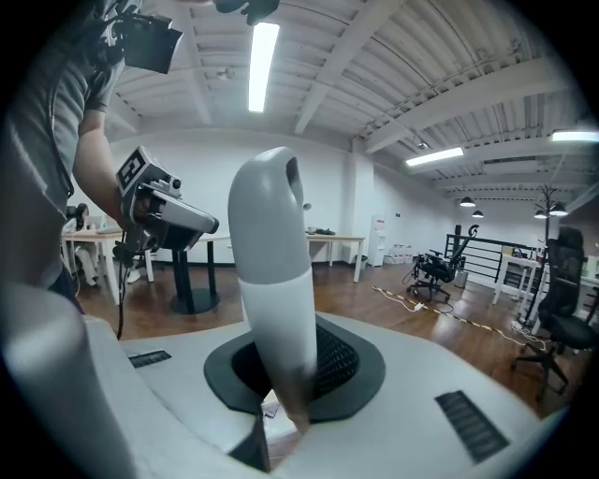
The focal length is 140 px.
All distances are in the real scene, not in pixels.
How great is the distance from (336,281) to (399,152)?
4125 millimetres

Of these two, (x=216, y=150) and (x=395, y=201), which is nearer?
(x=216, y=150)

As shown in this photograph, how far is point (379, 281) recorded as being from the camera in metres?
2.542

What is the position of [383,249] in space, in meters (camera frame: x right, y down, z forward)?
(2.411, 0.392, 3.621)

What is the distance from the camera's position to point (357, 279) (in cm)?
248.4

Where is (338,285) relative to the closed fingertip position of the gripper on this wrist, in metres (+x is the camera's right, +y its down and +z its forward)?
(0.714, 0.825, 2.225)

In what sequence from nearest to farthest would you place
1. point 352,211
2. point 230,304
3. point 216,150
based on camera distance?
point 230,304 → point 216,150 → point 352,211

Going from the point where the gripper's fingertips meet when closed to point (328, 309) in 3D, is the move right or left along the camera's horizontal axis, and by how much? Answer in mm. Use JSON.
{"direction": "right", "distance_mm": 383}

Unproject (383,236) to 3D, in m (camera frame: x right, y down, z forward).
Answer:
(2.366, 0.021, 3.563)

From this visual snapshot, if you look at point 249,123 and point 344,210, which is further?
point 344,210

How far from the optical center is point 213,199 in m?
2.578

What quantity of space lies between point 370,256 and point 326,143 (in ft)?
10.524

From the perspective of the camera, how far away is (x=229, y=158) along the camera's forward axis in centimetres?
254.7

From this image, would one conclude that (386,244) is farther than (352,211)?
Yes

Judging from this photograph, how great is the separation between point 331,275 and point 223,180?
9.732 feet

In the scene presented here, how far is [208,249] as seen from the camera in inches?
64.29

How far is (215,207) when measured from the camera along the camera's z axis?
2.610 metres

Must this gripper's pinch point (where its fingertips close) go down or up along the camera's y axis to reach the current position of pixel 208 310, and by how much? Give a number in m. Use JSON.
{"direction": "down", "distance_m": 0.814}

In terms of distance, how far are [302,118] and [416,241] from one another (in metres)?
5.700

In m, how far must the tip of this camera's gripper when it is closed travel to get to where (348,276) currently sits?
2.996

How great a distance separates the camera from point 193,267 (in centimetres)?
256.3

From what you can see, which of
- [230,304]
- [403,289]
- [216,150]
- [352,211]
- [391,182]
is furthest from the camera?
[391,182]

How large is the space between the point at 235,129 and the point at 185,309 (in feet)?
10.888

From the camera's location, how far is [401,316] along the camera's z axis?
1360 mm

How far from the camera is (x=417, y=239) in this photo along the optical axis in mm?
4580

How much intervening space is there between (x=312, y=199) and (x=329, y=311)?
93.62 inches

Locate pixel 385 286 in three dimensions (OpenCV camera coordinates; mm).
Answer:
(1608, 945, 2276)
